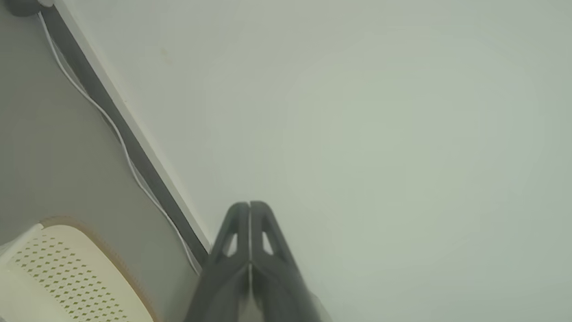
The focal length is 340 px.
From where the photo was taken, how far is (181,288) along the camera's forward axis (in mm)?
837

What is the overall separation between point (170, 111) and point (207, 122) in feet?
0.292

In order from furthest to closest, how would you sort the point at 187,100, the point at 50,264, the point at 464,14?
the point at 187,100 > the point at 464,14 > the point at 50,264

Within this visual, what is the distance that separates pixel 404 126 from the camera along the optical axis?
0.738 m

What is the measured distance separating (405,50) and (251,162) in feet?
1.307

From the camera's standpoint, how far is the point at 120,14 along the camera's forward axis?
667 mm

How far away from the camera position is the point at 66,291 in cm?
47.2

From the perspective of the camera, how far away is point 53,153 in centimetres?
59.3

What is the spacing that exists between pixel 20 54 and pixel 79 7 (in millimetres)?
156

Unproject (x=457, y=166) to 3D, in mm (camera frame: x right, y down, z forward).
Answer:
(381, 14, 771)

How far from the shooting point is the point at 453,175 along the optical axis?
2.562 ft

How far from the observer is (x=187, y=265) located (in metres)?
0.899

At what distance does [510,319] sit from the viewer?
0.970 meters

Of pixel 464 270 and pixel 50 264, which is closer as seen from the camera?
pixel 50 264

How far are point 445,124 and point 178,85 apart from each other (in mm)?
576

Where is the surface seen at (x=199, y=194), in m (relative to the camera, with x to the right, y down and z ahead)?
(-0.226, 0.087, 0.856)

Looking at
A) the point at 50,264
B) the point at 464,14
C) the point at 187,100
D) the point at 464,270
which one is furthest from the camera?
the point at 464,270

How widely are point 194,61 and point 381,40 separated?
0.376 metres

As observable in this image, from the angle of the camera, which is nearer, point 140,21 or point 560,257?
point 140,21

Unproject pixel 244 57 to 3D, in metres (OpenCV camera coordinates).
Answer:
(-0.083, -0.211, 0.692)

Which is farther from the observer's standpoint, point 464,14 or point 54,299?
point 464,14

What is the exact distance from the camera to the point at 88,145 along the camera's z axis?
2.245ft

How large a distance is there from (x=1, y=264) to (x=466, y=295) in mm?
1057
